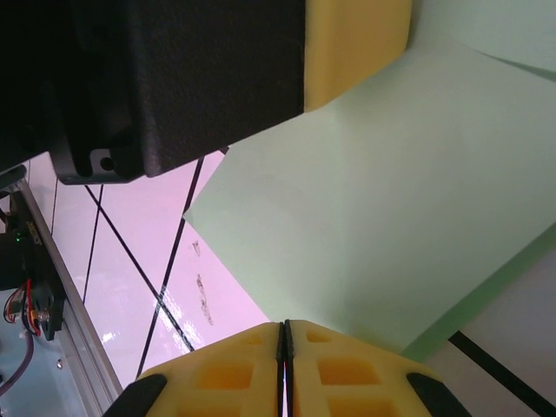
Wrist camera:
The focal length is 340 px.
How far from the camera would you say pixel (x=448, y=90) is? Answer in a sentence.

Relative to the camera, pixel (x=448, y=90) sits at a depth of 3.3 inches.

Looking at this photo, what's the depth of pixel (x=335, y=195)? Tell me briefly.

The camera depth at pixel (x=335, y=195) is 4.3 inches.

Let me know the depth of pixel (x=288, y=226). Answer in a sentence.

The estimated depth of pixel (x=288, y=226) from the camera is 4.8 inches.

